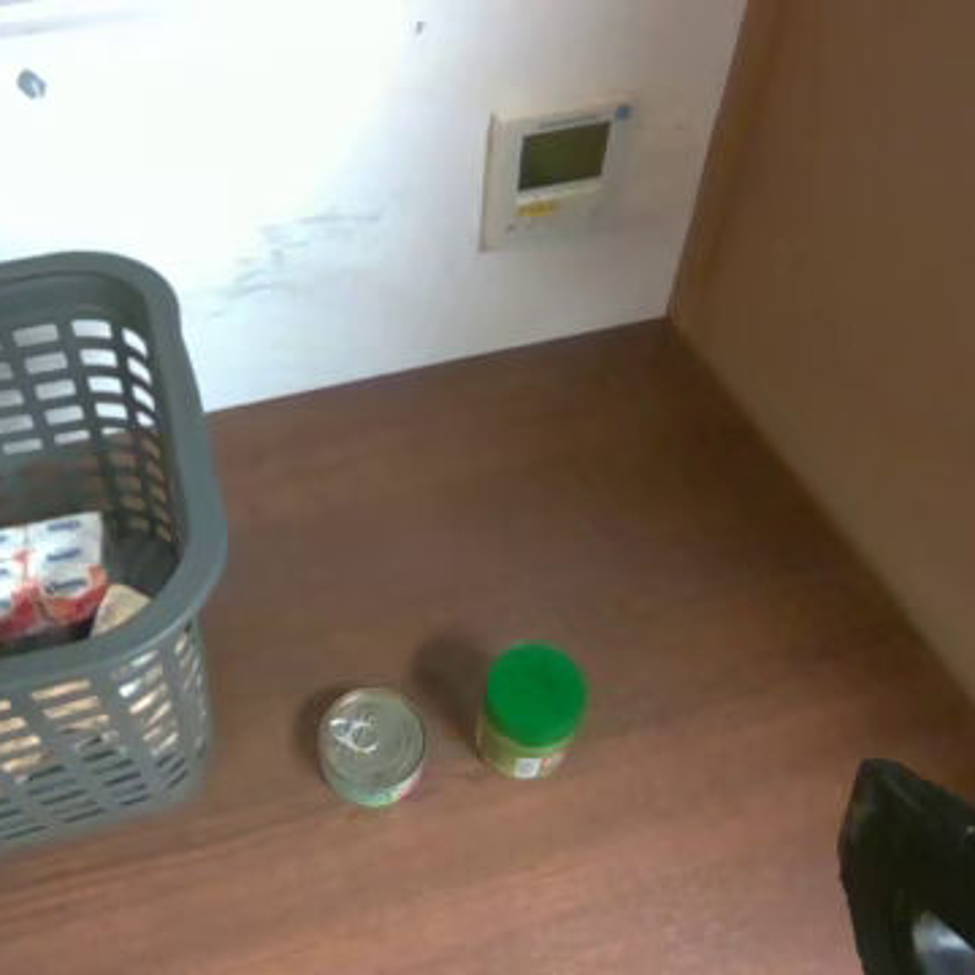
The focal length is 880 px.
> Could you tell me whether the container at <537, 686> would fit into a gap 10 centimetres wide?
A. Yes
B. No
A
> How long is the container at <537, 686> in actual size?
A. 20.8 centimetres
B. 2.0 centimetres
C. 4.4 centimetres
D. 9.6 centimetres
D
